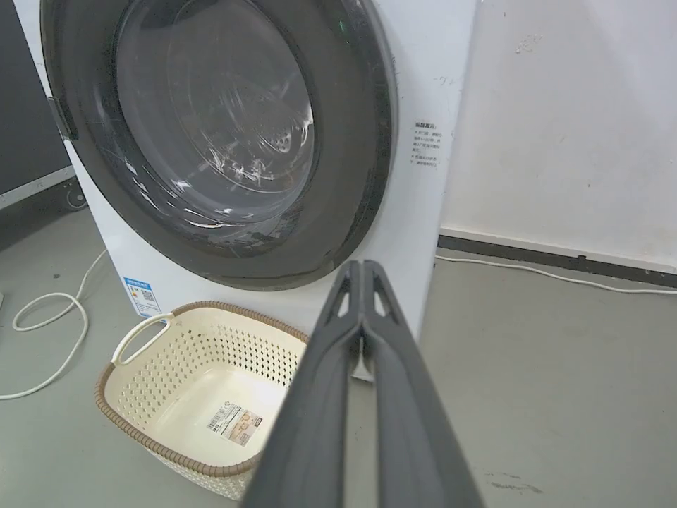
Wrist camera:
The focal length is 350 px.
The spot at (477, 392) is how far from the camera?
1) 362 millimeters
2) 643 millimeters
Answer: 2
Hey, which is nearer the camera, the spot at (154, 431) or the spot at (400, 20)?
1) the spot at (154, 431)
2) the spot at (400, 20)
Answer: 2
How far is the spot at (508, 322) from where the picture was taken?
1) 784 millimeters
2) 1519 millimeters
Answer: 1
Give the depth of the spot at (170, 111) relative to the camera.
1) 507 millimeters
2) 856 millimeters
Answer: 1
